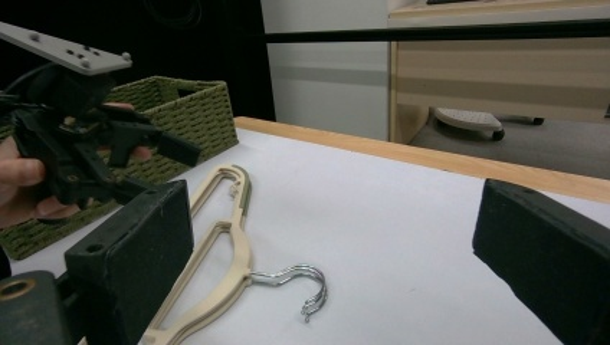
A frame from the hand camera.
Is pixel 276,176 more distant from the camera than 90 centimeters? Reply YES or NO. NO.
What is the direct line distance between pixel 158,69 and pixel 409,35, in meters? That's roughly 0.921 meters.
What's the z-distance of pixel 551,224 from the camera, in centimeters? Its depth is about 7.1 centimeters.
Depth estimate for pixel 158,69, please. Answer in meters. Estimated at 1.187 meters.
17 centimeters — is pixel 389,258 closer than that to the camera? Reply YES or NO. NO.
